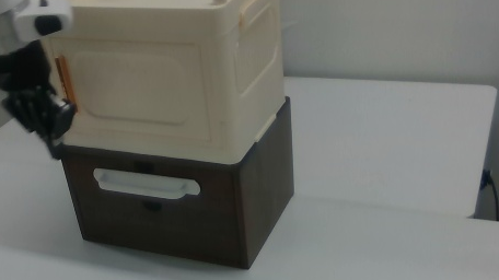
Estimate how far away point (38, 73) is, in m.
0.854
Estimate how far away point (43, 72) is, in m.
0.859
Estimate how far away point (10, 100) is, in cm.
93.3
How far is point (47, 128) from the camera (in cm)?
91.3
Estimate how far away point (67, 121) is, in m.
0.899
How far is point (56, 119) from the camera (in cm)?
88.4
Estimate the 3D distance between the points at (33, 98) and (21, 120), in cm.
6.6
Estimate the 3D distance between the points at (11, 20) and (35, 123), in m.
0.162
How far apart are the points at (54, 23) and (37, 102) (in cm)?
11.5
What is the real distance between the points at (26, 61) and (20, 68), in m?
0.012
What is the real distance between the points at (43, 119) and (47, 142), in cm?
4.7
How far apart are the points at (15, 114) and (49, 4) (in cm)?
17.6
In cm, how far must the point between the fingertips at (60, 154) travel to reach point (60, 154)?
1.6
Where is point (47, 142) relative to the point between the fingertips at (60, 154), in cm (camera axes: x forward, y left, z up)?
-2.3, 1.4, 1.5
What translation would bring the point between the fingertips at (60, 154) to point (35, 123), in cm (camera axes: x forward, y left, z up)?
-4.4, 2.7, 4.0
